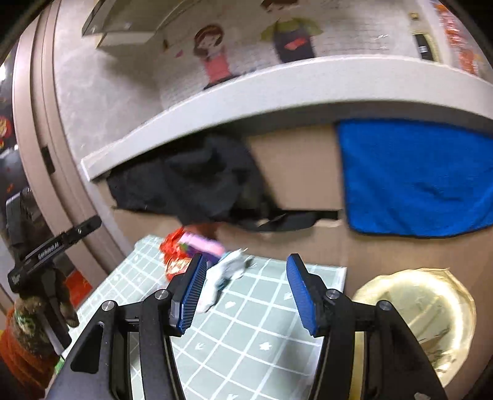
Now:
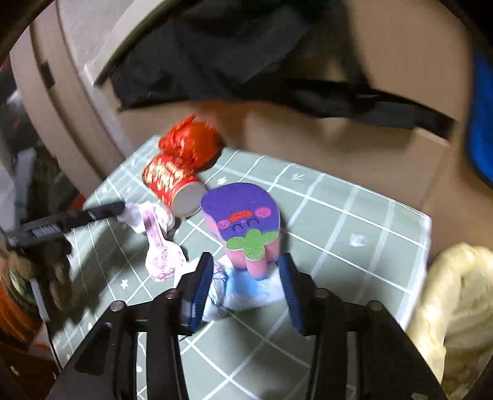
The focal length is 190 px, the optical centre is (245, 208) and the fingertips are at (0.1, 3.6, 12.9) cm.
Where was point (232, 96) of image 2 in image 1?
[206, 218]
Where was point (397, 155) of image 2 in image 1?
[309, 240]
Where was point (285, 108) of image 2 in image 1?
[237, 226]
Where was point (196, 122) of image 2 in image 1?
[184, 233]
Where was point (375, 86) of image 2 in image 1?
[284, 208]
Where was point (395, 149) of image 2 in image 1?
[307, 238]
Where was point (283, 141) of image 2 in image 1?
[241, 244]
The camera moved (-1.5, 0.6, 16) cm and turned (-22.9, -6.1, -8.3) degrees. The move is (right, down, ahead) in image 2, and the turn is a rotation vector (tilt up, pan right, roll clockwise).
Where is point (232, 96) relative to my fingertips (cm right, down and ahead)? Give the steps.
Match in image 1: (206, 218)
Lens distortion: too large to triangulate
Depth by eye ≈ 21.8 cm
Right of the camera ≈ -1.7 cm
Down from the camera ≈ -14.7 cm
From the fingertips = (right, down, depth) - fingertips = (-1.7, -14.7, 21.8) - (0.1, 3.6, 12.9) = (-1.8, -18.3, 8.9) cm
Is that point where the fingertips would close? no
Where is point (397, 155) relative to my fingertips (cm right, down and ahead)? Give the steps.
Match in image 1: (309, 240)
Lens distortion: too large to triangulate
Depth by eye ≈ 14.7 cm
Right of the camera ≈ 16.2 cm
Down from the camera ≈ -5.6 cm
From the fingertips = (right, down, depth) - fingertips = (16.2, -5.6, 14.7) - (0.1, 3.6, 12.9) = (16.1, -9.2, 1.8) cm
Is that point where the fingertips would close? no
